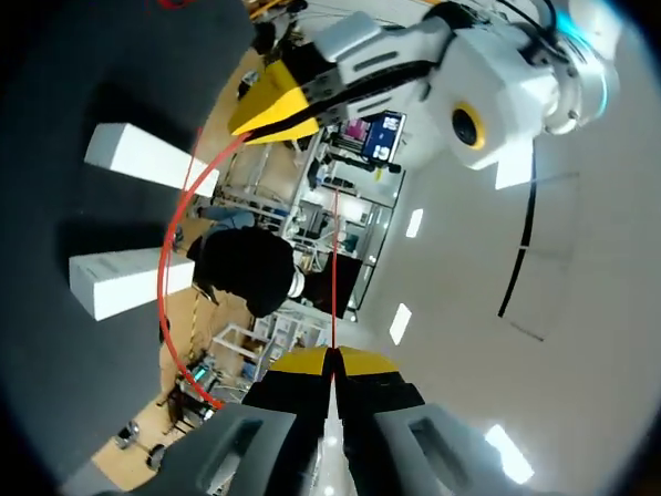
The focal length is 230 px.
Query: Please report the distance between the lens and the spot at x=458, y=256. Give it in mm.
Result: It's 2563 mm away.
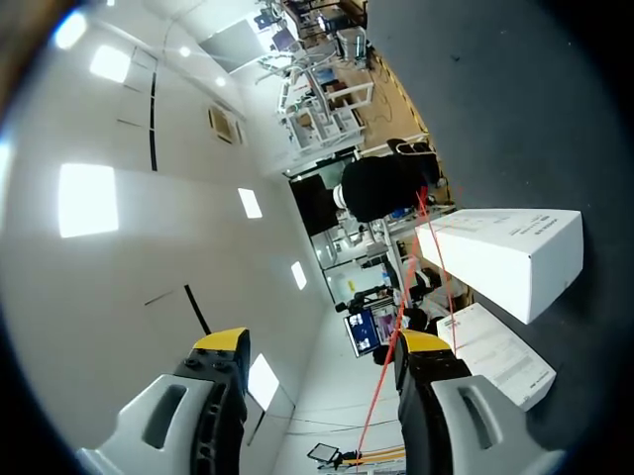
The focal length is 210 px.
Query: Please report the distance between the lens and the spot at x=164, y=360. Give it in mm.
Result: It's 1102 mm away.
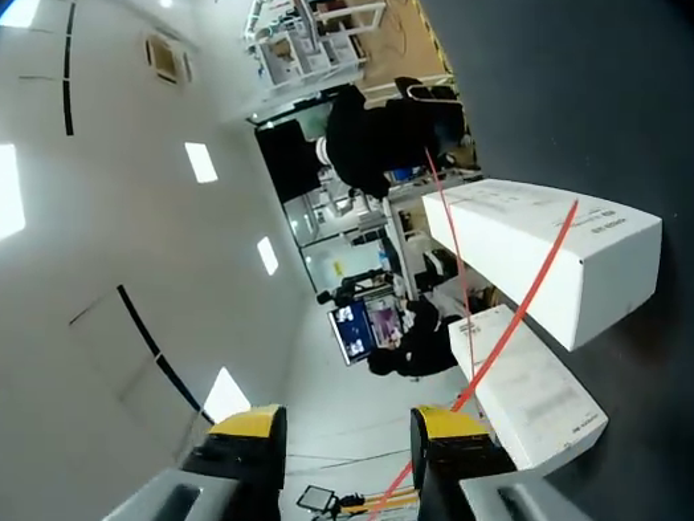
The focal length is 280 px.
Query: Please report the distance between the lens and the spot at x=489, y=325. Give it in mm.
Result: It's 387 mm away.
